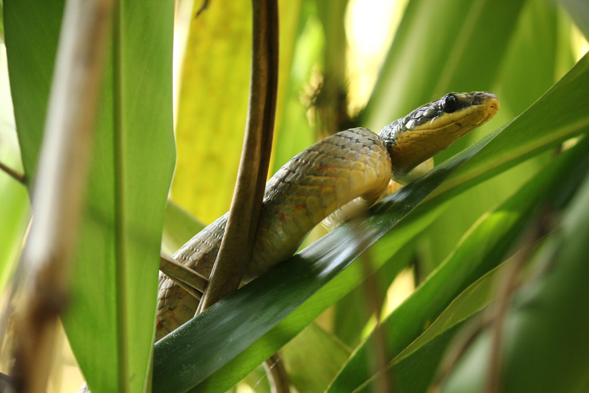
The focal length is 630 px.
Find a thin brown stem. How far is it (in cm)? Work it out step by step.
Location: (183, 275)
Endpoints: (160, 258), (203, 291)
Apparent size = sqrt((203 - 160)^2 + (291 - 258)^2) = 54 px
True size: about 2.1 cm
Depth = focal length * true size / apparent size = 630 * 2.1 / 54 = 24.5 cm
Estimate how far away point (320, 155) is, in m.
0.281
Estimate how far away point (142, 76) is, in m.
0.210
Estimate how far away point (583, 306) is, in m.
0.198
